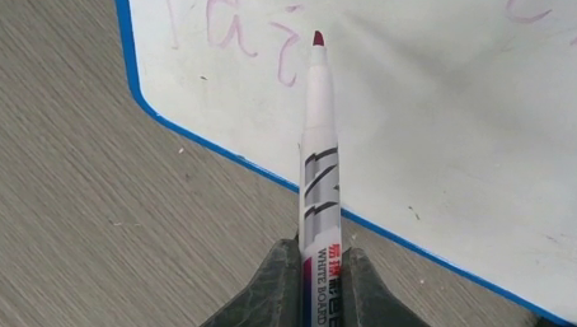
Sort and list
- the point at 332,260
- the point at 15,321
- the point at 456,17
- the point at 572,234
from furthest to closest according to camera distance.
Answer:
the point at 15,321 > the point at 572,234 > the point at 456,17 > the point at 332,260

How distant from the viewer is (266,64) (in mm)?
209

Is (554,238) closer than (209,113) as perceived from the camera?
Yes

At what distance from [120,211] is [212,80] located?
11.9cm

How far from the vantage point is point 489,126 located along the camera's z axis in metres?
0.180

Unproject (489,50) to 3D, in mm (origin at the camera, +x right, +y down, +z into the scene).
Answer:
(59, -33, 157)

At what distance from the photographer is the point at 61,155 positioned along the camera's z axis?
1.030 ft

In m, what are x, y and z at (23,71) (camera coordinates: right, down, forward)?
(-0.142, -0.049, 0.310)

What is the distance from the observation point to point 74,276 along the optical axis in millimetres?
323

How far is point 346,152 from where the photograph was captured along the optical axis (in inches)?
9.12

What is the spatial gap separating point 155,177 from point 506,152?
0.630 feet

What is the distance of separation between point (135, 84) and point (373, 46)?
0.430 feet

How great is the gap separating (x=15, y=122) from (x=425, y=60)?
0.240 m

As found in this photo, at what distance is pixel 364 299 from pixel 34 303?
0.285 metres

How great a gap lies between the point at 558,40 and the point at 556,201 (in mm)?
74

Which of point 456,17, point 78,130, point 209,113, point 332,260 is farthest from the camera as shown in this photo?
point 78,130

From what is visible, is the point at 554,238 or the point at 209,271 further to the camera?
the point at 209,271

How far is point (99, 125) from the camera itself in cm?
30.9

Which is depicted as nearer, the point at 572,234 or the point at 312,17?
the point at 312,17

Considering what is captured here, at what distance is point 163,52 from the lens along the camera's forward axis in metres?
0.234

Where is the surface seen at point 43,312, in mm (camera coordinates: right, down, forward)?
(-142, 87, 329)

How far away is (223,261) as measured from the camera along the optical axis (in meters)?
0.309

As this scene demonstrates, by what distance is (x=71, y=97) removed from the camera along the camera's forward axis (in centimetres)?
30.9
